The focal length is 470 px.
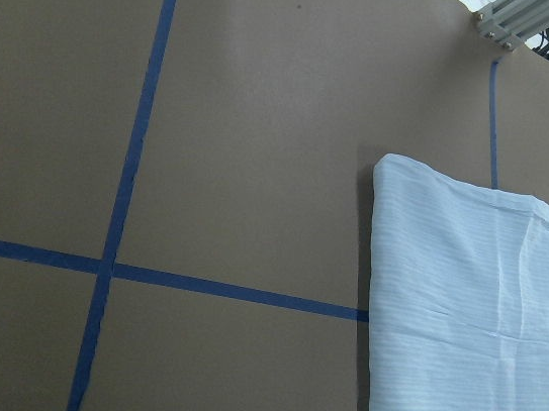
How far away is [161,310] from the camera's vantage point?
33.3 centimetres

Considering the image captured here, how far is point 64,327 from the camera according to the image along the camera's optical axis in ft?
0.99

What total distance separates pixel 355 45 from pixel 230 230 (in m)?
0.25

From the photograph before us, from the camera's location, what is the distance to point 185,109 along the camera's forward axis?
379mm

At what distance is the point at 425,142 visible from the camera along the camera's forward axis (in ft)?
1.65

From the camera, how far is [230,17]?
0.42 metres

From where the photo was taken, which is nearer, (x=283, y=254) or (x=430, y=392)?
(x=283, y=254)

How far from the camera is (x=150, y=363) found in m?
0.32

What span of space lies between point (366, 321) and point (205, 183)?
0.19 m

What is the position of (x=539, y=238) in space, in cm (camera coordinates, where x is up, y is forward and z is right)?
(-3.9, 55.2, 31.3)

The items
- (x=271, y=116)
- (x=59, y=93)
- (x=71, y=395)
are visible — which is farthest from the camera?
(x=271, y=116)

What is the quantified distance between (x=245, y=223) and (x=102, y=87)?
149 millimetres

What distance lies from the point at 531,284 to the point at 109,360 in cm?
45.3

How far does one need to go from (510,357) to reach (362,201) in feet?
0.76

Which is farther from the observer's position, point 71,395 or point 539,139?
point 539,139

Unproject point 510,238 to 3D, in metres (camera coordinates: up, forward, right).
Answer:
(-0.037, 0.525, 0.264)

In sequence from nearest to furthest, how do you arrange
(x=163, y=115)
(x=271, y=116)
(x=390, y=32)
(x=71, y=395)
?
(x=71, y=395) → (x=163, y=115) → (x=271, y=116) → (x=390, y=32)

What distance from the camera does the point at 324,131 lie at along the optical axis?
0.44 m

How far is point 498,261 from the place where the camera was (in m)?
0.51

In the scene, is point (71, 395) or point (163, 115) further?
point (163, 115)

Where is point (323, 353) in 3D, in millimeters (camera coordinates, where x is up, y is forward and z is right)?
(-122, 385, 40)

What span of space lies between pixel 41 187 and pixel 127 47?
0.13m

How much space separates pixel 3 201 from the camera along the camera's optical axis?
304mm
